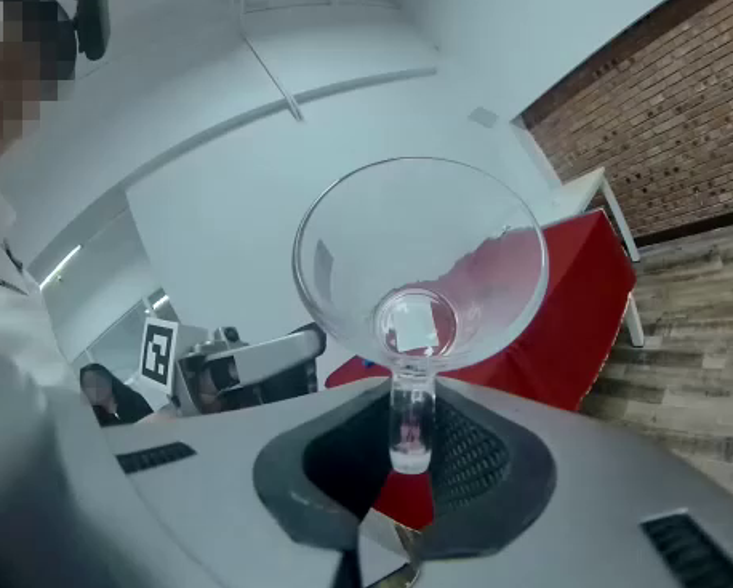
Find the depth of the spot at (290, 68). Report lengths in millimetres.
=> ~1151 mm
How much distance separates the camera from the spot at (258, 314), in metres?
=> ~1.126 m
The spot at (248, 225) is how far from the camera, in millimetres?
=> ~1133 mm
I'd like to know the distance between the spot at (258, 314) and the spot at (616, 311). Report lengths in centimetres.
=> ~147.5 cm
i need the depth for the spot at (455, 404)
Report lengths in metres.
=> ~0.083 m
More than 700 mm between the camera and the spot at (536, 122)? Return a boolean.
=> True
